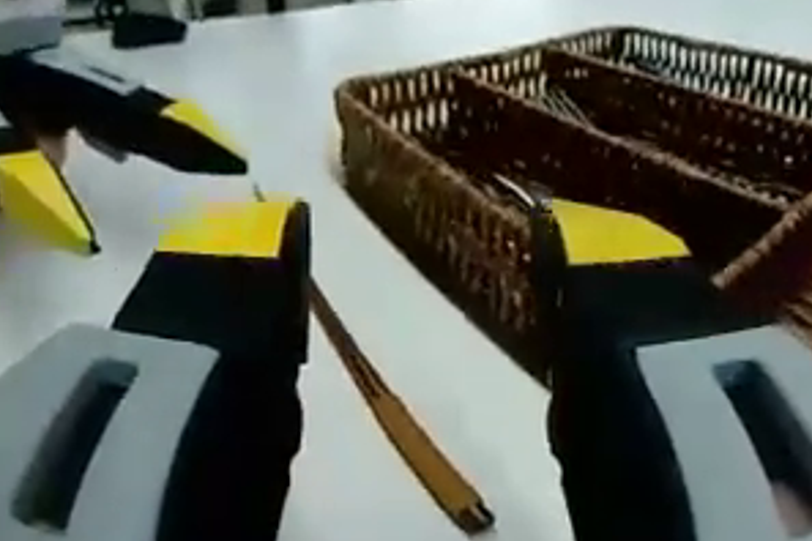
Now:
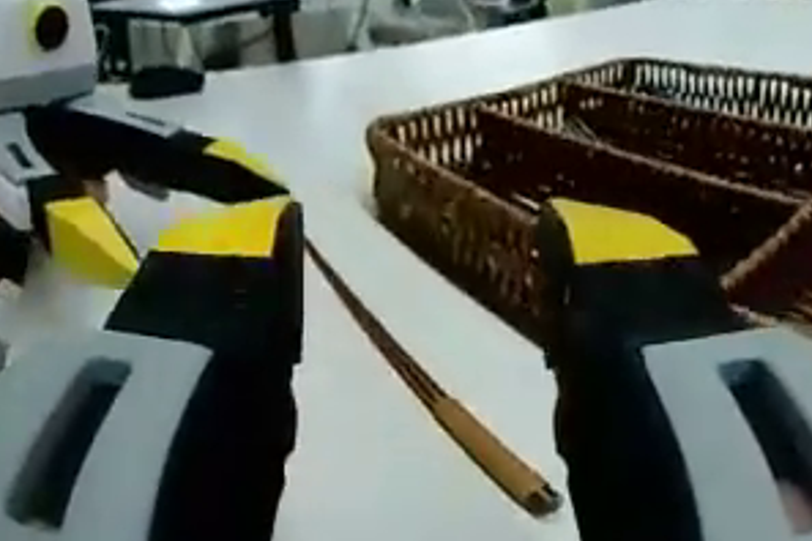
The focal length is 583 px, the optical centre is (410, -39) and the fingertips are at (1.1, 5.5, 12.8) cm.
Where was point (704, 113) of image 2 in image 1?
[693, 92]
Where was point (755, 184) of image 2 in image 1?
[742, 176]
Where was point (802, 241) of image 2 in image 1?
[787, 249]
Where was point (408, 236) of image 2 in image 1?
[370, 205]
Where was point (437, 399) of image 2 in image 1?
[379, 393]
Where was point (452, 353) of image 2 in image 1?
[398, 340]
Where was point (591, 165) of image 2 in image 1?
[569, 142]
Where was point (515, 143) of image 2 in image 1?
[493, 112]
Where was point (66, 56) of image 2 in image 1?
[32, 3]
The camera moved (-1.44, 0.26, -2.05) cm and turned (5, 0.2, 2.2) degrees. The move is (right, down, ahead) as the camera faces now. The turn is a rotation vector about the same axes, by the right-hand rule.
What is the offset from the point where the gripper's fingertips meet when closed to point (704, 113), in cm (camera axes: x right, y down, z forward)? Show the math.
Same point in image 1: (693, 92)
Lens distortion: too large to triangulate
Depth by eye ≈ 30.7 cm
Right of the camera ≈ 17.4 cm
Down from the camera ≈ 9.1 cm
Offset = (right, down, depth) − fingertips = (17.4, 9.1, 30.7) − (1.1, 5.5, 12.8) = (16.3, 3.6, 17.9) cm
Would the fingertips close on that exact spot? no
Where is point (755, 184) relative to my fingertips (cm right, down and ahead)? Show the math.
Same point in image 1: (742, 176)
Lens distortion: too large to triangulate
Depth by eye ≈ 26.7 cm
Right of the camera ≈ 19.3 cm
Down from the camera ≈ 12.5 cm
Offset = (right, down, depth) − fingertips = (19.3, 12.5, 26.7) − (1.1, 5.5, 12.8) = (18.2, 7.0, 13.9) cm
Would the fingertips close on that exact spot? no
